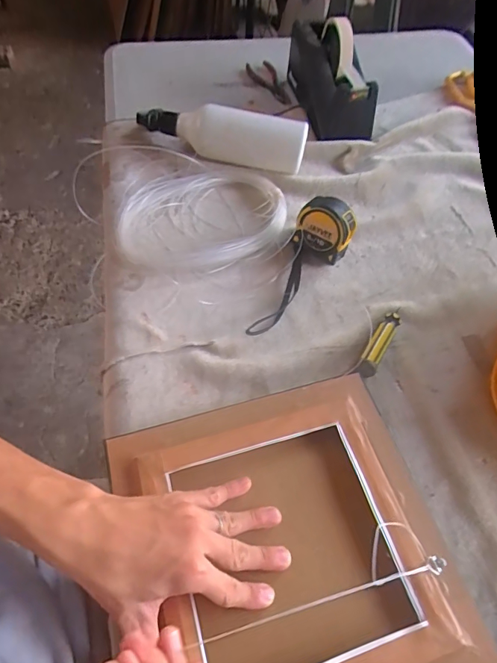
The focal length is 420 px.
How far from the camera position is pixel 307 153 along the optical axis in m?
0.61

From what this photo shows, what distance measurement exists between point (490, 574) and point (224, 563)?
0.730 feet

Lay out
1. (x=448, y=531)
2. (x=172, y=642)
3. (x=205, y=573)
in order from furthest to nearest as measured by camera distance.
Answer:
(x=448, y=531) → (x=205, y=573) → (x=172, y=642)

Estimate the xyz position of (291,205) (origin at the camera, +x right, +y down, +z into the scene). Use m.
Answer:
(0.058, -0.169, 0.569)

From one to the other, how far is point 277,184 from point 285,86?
25.3cm

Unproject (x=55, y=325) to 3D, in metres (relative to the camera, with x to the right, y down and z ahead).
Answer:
(-0.605, -0.020, 1.328)

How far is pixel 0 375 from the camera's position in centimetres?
122.8

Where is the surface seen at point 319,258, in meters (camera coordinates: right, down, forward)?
(0.086, -0.089, 0.517)

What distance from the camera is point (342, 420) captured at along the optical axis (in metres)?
0.38

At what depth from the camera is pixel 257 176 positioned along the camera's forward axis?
57.2 centimetres

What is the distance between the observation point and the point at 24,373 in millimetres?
1229

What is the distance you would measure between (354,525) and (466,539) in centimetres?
10.0

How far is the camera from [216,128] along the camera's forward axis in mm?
562

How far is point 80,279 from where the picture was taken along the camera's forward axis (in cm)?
143.9

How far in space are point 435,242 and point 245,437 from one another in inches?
14.40

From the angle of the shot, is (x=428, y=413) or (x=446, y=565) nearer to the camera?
(x=446, y=565)

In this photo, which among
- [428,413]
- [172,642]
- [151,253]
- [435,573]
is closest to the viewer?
[172,642]

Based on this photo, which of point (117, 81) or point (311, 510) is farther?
point (117, 81)

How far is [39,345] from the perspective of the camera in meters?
1.27

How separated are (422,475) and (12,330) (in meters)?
1.27

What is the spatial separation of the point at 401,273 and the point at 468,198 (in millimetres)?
185

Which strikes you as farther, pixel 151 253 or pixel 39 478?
pixel 151 253

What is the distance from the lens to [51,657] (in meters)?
0.29
